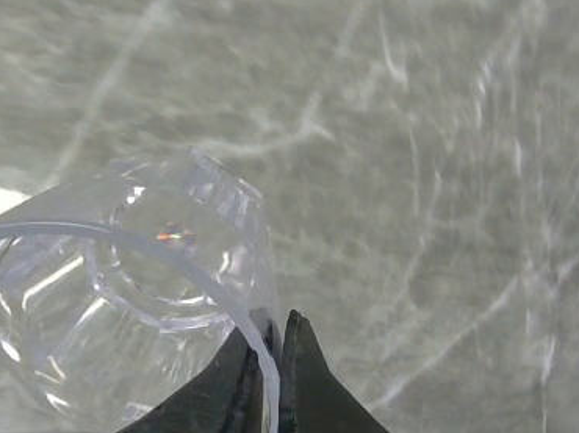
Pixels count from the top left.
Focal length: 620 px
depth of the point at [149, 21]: 39.6 centimeters
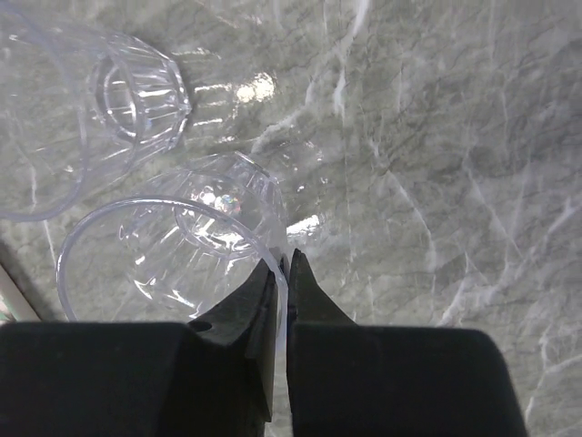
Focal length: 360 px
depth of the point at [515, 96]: 16.7 centimeters
